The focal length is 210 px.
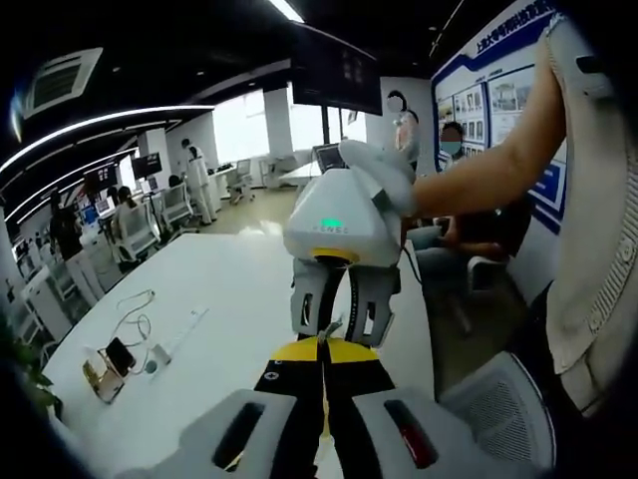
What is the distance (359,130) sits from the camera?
13.389 feet

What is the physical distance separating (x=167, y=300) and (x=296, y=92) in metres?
0.81

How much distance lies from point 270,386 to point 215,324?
498 millimetres

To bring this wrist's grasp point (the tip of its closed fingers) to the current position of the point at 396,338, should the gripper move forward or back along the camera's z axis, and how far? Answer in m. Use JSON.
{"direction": "forward", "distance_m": 0.269}

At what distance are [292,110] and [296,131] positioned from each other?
1.779 ft

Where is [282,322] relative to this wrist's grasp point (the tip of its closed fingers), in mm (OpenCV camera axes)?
(-93, 148, 343)

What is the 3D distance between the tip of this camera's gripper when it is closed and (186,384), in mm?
416

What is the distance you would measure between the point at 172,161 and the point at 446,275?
7.46m

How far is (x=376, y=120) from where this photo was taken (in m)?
3.90

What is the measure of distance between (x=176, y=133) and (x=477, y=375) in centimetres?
755.4

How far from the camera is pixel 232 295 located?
561 mm

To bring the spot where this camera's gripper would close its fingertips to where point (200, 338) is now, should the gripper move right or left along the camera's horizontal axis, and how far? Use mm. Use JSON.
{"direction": "left", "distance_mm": 297}

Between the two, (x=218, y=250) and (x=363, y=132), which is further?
(x=363, y=132)

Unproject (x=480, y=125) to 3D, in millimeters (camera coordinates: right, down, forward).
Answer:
(1833, -1317, 1662)

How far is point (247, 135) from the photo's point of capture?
465.6cm

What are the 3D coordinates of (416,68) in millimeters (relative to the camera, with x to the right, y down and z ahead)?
(1879, -3435, 2894)

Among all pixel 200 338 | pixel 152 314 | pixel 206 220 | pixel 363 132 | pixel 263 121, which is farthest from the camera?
pixel 263 121

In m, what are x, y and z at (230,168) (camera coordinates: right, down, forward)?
(-2.125, -1.630, 4.347)

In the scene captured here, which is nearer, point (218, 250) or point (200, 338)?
point (200, 338)

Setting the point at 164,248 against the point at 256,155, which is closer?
the point at 164,248

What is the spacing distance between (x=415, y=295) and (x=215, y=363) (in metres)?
0.51

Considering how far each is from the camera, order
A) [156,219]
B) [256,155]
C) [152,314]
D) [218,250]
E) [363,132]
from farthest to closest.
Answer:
[256,155]
[363,132]
[156,219]
[218,250]
[152,314]

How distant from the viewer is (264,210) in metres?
3.74

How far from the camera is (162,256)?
31.97 inches

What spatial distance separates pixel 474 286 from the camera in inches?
33.62

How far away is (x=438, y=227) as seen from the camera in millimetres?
1157

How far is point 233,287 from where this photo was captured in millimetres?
593
